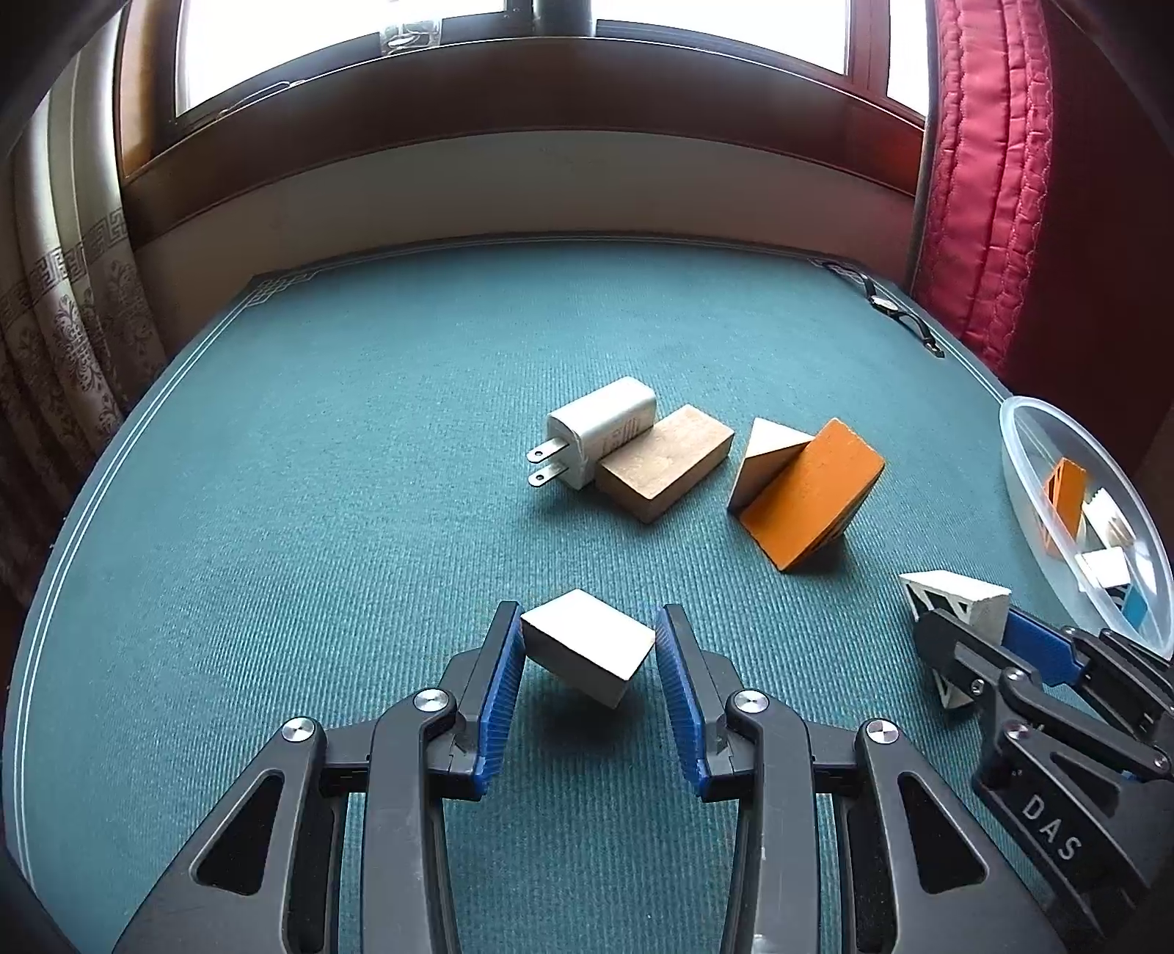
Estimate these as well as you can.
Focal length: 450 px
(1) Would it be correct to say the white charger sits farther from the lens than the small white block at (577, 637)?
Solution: yes
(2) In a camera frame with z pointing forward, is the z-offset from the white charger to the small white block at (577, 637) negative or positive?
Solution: negative
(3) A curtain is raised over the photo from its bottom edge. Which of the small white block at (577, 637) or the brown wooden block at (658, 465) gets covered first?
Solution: the small white block
